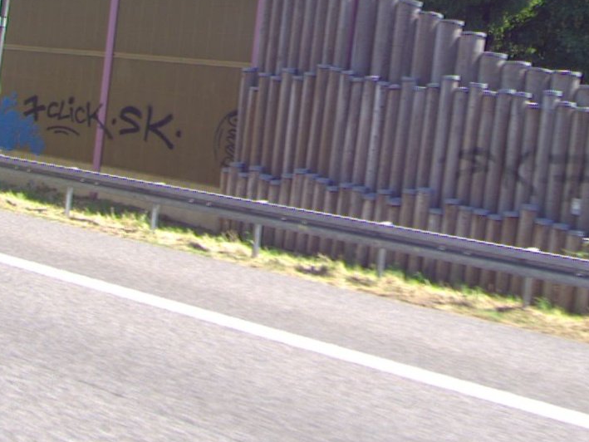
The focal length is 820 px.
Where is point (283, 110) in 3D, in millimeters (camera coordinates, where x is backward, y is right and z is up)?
(-14588, -178, 1909)

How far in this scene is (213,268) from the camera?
9.90 meters

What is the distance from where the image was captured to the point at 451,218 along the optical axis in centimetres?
1253

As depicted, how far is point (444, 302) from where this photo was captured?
957 cm

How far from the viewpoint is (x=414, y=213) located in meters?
12.9

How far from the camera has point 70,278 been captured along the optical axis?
26.4ft

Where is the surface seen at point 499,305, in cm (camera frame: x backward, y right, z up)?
(-973, 245, -96)

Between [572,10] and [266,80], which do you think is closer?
[266,80]

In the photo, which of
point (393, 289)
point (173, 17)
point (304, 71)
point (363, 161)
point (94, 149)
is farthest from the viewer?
point (94, 149)

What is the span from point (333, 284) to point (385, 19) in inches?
228

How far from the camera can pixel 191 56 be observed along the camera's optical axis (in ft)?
53.7

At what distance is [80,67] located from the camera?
1816cm

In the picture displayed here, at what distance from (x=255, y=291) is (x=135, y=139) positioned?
9.32 metres

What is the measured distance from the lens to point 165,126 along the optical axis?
16.8 metres

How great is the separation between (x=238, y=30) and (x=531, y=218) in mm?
6902

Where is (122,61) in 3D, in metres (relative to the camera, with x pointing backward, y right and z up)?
(-17.43, -3.63, 3.26)

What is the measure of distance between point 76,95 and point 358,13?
7.23 m

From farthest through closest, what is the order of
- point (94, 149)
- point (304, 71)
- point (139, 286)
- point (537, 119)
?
point (94, 149) → point (304, 71) → point (537, 119) → point (139, 286)

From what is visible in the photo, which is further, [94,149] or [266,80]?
[94,149]

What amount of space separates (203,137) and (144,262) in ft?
22.5

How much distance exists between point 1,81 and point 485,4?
21513 millimetres

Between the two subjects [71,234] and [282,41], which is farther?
[282,41]

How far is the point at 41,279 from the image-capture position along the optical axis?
7839mm
